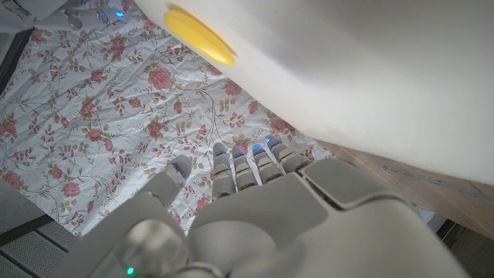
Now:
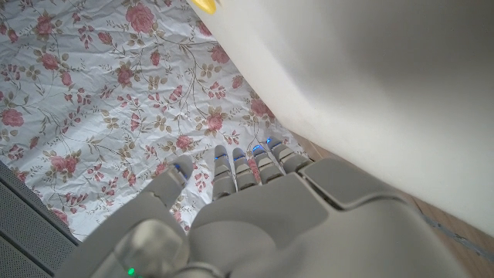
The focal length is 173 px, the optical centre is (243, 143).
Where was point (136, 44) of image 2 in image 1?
[160, 100]
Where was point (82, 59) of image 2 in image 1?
[119, 125]
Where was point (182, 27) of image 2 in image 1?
[196, 75]
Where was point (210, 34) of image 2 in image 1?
[220, 73]
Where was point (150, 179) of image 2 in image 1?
[193, 216]
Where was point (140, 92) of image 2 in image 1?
[170, 139]
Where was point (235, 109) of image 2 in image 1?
[257, 132]
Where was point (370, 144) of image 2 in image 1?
[407, 141]
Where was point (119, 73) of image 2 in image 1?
[150, 128]
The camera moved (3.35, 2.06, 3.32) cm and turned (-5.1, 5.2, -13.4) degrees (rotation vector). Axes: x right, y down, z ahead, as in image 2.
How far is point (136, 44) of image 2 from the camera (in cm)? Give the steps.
Same point in image 1: (160, 100)
Lens distortion: small, but non-square pixels can throw off triangulation
Depth by eye ~ 56.8 cm
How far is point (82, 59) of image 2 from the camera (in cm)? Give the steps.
Same point in image 1: (119, 125)
Lens distortion: small, but non-square pixels can throw off triangulation
Depth by eye ~ 56.6 cm
